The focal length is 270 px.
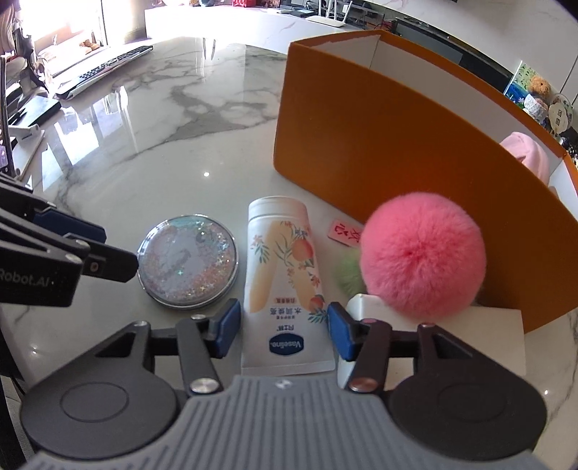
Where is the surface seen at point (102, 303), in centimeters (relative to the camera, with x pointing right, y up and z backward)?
(-12.7, -4.2, -15.6)

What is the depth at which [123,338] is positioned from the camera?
0.07 meters

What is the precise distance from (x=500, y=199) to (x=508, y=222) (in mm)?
18

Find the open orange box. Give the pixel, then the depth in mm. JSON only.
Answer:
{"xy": [379, 145], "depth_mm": 157}

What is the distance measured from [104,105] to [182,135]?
17.6cm

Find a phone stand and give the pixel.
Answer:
[25, 130]

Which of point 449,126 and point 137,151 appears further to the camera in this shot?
point 137,151

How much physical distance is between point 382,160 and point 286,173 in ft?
0.30

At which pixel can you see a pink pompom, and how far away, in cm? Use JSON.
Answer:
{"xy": [423, 253], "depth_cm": 12.5}

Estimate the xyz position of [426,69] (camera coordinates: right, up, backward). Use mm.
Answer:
(174, 214, -248)

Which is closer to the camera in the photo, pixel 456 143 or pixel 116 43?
pixel 456 143

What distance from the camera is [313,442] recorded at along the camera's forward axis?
4.0 centimetres

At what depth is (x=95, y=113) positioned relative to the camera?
0.28m

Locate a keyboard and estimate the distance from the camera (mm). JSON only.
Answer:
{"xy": [105, 69], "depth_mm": 334}

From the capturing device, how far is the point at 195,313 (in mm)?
162

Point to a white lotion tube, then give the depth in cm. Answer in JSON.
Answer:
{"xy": [282, 260], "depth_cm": 14.7}

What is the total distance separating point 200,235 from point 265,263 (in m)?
0.06

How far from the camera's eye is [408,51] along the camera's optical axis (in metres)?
0.24

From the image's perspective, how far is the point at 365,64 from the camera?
27.4cm

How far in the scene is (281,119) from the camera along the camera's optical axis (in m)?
0.19

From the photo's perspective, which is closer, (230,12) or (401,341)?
(401,341)

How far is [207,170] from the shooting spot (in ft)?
0.76

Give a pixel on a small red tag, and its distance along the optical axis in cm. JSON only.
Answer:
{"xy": [343, 231], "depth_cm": 20.9}
